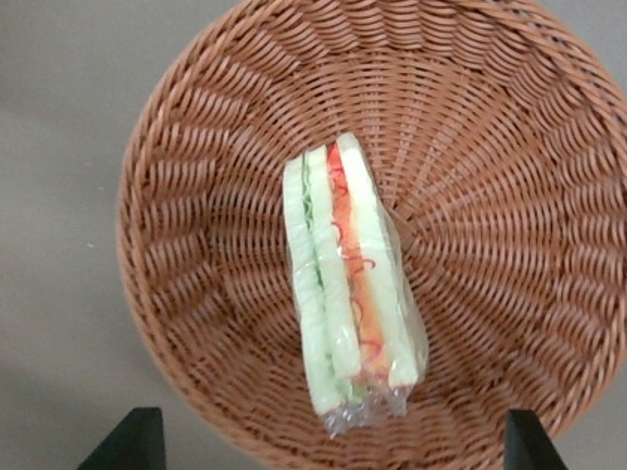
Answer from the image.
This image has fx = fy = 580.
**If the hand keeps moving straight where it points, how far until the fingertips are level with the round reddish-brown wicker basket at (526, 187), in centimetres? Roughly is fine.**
About 19cm, forward only.

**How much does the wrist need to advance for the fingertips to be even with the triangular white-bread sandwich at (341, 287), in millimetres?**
110mm from the fingertips.

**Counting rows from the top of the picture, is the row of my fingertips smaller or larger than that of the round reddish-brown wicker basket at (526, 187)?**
The row number is larger for the fingertips.

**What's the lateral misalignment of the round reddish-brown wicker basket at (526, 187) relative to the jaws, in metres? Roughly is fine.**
Close to 0.10m to the right.

